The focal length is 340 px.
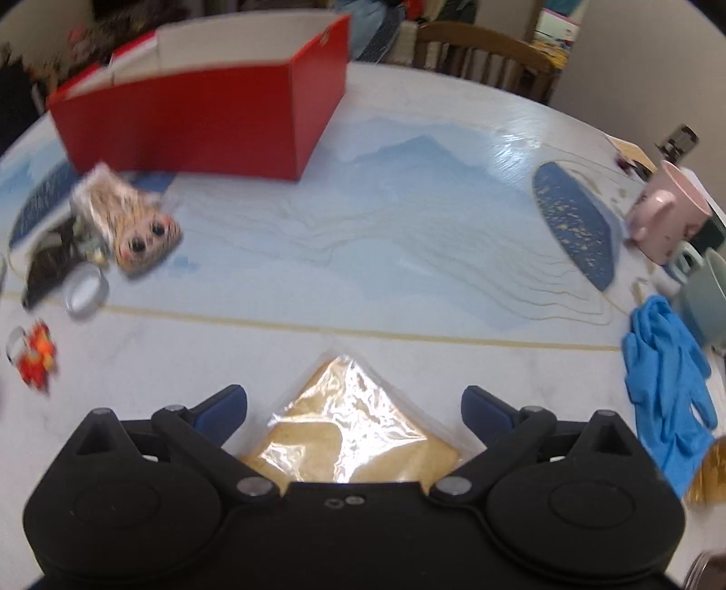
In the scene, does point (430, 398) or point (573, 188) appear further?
point (573, 188)

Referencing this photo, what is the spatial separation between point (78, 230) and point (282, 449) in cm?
23.2

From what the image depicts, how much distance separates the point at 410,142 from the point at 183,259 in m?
0.243

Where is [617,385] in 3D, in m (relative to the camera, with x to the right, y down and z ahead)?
(0.195, 0.057, 0.193)

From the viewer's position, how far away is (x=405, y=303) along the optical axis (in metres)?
0.214

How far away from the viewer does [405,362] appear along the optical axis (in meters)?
0.193

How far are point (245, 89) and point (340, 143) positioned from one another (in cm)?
12.9

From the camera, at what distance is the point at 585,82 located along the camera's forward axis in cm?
61.5

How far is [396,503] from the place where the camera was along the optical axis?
2.08 inches

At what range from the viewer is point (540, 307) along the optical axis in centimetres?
22.2

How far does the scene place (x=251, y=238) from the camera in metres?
0.231

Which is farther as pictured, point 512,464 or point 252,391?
point 252,391

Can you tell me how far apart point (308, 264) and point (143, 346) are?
4.82 inches

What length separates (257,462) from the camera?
15.7cm

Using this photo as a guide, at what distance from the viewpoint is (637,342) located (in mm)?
199

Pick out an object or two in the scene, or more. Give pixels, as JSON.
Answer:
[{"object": "clear-wrapped triangular sandwich", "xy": [354, 431]}, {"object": "pink mug", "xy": [667, 213]}]

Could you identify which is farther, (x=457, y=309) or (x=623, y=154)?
(x=623, y=154)

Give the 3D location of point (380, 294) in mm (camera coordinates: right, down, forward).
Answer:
(15, -9, 216)
